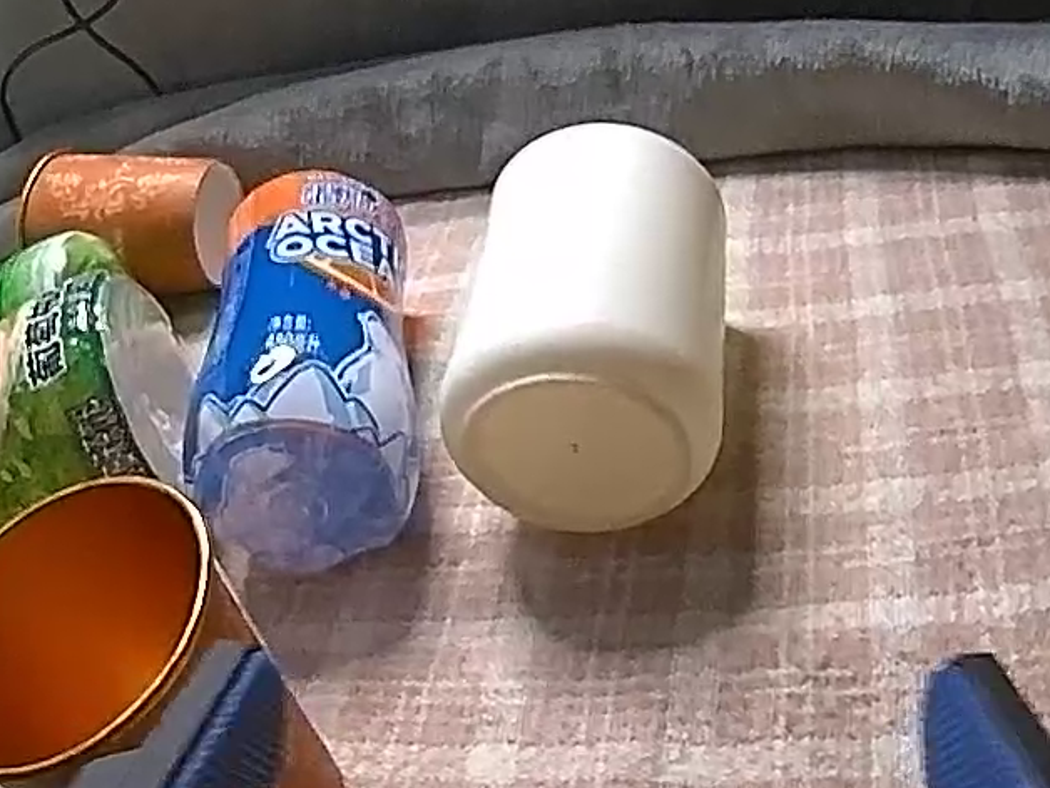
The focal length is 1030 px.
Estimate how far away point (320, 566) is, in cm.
27.3
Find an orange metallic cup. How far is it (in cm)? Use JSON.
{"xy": [82, 616], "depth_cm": 20.3}
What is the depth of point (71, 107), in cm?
45.6
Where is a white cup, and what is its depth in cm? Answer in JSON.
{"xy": [584, 388], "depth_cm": 22.9}
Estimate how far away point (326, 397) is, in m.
0.25
